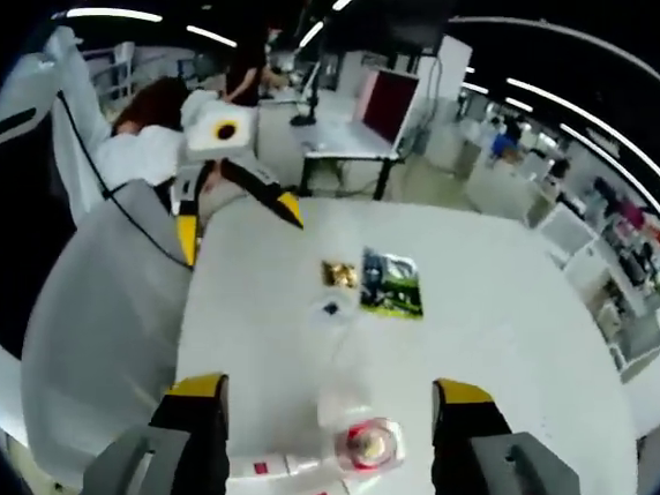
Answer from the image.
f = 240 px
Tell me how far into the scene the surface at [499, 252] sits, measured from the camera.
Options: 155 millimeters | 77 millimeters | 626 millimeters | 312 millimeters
626 millimeters
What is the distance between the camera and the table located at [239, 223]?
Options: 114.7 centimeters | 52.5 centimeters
52.5 centimeters
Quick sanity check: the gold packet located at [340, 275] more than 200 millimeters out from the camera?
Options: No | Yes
Yes
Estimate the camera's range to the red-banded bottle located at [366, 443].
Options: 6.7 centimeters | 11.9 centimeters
11.9 centimeters
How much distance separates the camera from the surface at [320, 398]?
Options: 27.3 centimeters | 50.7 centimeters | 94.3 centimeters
27.3 centimeters
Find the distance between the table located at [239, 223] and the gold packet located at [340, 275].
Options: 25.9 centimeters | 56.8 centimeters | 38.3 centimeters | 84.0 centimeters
25.9 centimeters
